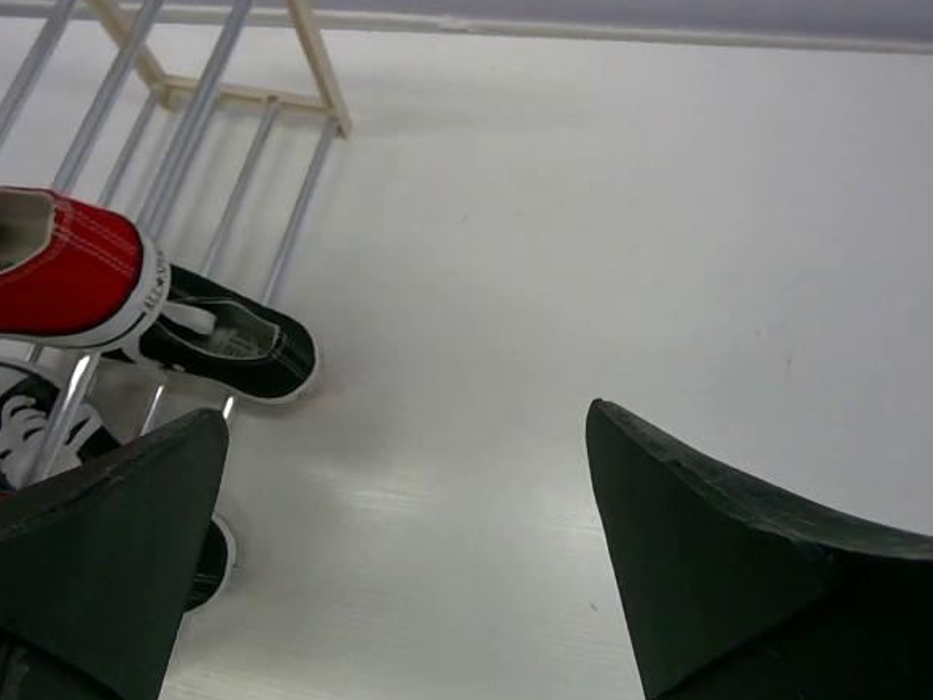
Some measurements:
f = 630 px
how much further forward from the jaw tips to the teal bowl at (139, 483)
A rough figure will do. I don't see a teal bowl.
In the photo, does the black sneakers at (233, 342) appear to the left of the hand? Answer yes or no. yes
